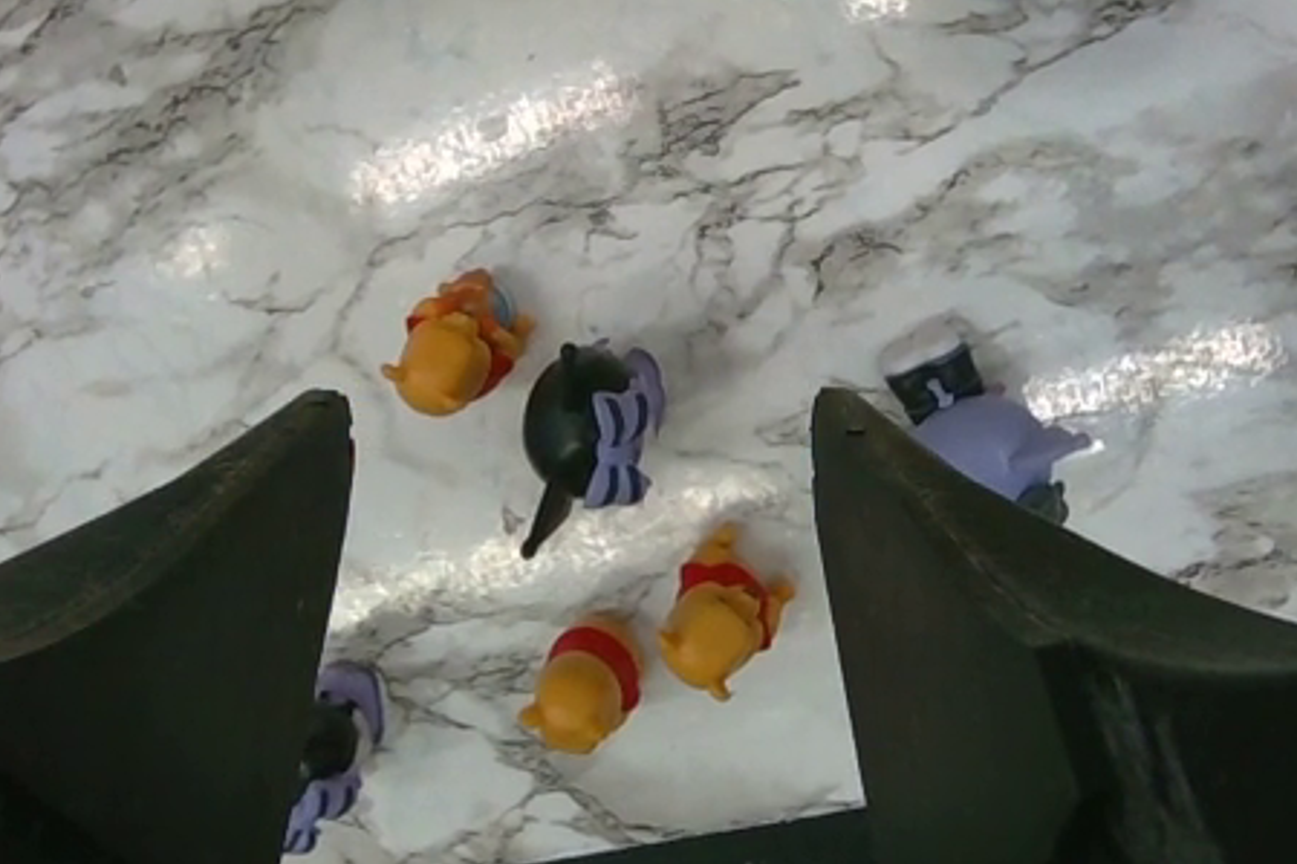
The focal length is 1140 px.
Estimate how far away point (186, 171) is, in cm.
35.1
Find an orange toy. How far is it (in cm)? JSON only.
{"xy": [720, 622], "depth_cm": 28.7}
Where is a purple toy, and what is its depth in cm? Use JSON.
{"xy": [348, 694], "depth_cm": 34.6}
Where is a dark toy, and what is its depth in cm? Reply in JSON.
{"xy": [593, 408], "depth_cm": 27.6}
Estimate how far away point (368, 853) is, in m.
0.368
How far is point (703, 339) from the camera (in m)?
0.323
